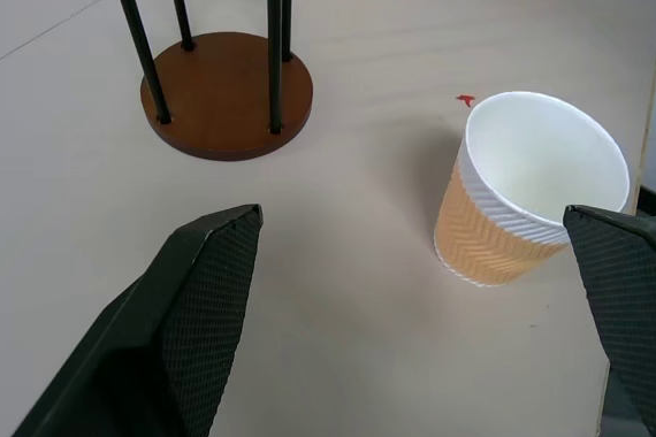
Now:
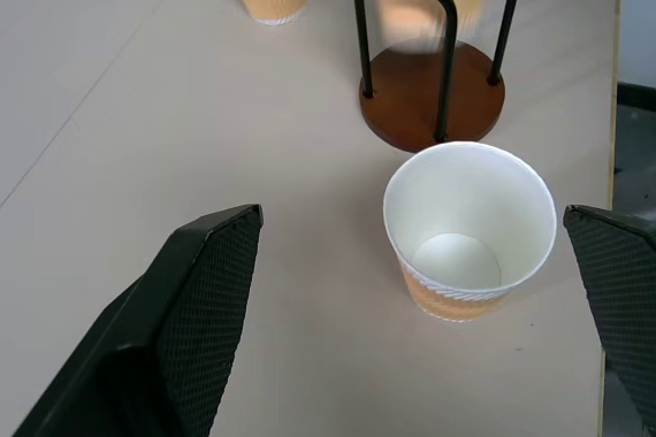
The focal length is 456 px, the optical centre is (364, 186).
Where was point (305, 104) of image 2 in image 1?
[360, 52]
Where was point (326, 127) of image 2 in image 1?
[377, 78]
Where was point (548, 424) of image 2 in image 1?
[550, 405]
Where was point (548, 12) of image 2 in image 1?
[601, 42]
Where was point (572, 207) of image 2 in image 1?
on the gripper
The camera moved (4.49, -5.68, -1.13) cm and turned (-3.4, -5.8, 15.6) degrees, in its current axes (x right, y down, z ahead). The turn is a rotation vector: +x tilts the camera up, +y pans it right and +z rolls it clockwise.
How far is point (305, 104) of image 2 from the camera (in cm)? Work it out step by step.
Match in image 1: (360, 52)
Lens distortion: small
With the camera's turn undone = (360, 52) rotated by (3.4, 5.8, -15.6) degrees = (366, 22)
Shift in y = 22 - 104 = -82 px
Pixels from centre = 22 - 186 = -164 px
Depth = (focal length × move down - pixels from centre × move ahead) / shift = (456 × (-5.68) - (-164) × (-1.13)) / (-82) = (-2590.08 - 185.32) / (-82) = -2775.4 / (-82) = 33.8 cm
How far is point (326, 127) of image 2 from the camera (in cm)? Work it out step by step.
Match in image 1: (377, 78)
Lens distortion: small
With the camera's turn undone = (377, 78) rotated by (3.4, 5.8, -15.6) degrees = (390, 43)
Shift in y = 43 - 127 = -84 px
Pixels from centre = 43 - 186 = -143 px
Depth = (focal length × move down - pixels from centre × move ahead) / shift = (456 × (-5.68) - (-143) × (-1.13)) / (-84) = (-2590.08 - 161.59) / (-84) = -2751.67 / (-84) = 32.8 cm
